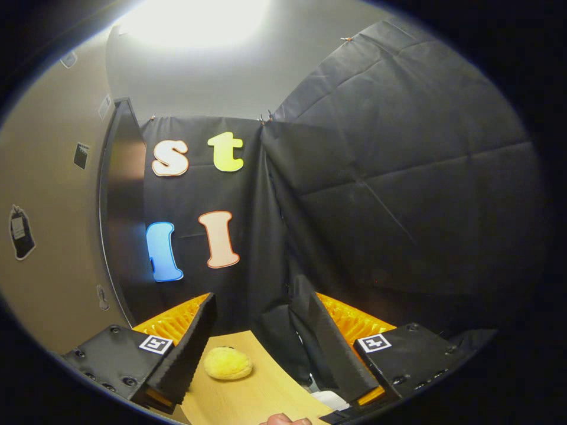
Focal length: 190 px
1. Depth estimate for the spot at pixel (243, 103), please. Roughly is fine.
Approx. 1.07m
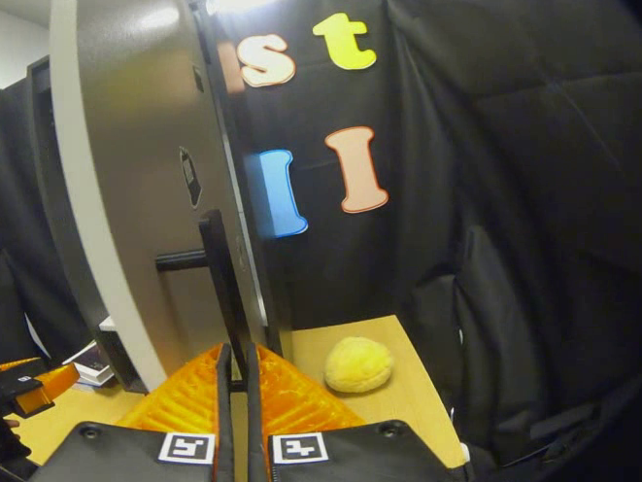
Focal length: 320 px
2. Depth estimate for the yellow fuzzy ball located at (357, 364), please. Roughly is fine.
Approx. 0.67m
